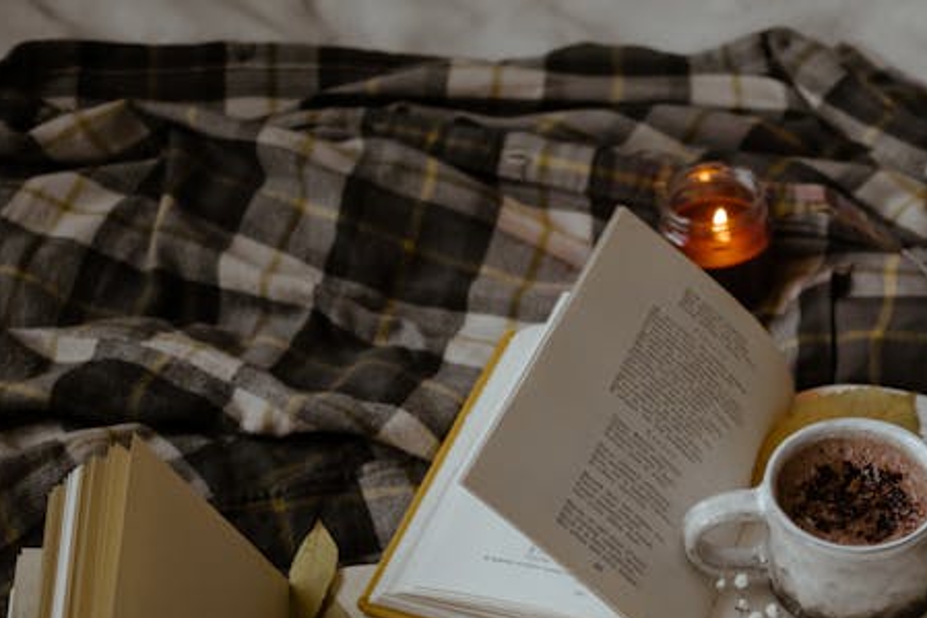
the book page at (634,428), width
11.7 centimeters.
Checking: how far is the open book at (692,435) from my camera right now?
107.3 centimeters.
